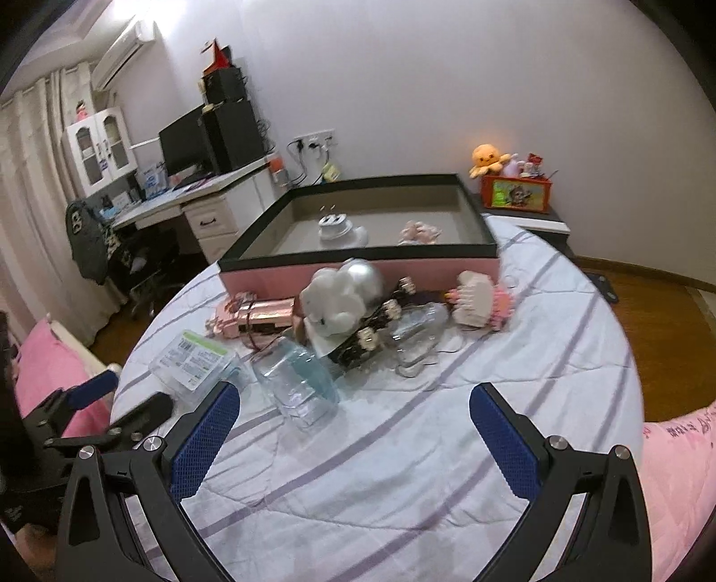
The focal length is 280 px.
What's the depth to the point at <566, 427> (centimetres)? About 12.9 centimetres from the camera.
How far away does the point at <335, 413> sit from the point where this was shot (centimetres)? 18.1 centimetres, roughly.
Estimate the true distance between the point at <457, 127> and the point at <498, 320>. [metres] Just about 1.283 metres.
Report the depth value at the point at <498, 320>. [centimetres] Around 20.6 centimetres.
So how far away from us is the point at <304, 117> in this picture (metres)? 1.210 metres or so.
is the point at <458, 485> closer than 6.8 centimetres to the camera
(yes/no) No.
